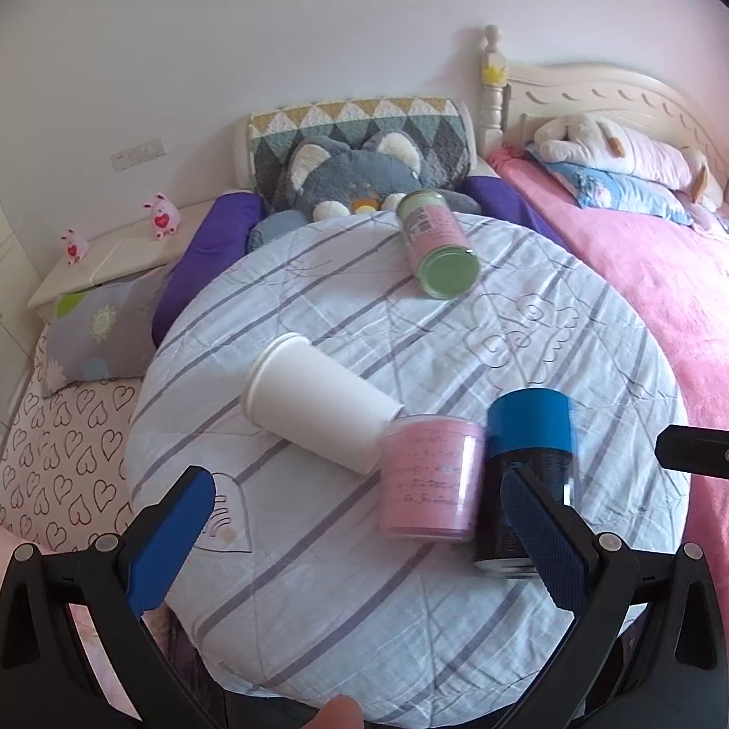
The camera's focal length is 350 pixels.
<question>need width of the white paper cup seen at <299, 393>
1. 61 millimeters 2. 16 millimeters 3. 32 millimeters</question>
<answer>1</answer>
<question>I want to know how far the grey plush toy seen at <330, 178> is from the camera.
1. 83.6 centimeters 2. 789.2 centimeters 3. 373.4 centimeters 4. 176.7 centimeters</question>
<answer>1</answer>
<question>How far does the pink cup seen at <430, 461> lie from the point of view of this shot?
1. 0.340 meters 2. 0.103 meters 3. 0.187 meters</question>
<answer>3</answer>
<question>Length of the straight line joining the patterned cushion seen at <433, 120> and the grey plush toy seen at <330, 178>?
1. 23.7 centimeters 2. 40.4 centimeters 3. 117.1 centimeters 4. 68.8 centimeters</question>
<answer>2</answer>
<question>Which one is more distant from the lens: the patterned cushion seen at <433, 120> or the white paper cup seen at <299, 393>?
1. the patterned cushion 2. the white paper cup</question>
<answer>1</answer>
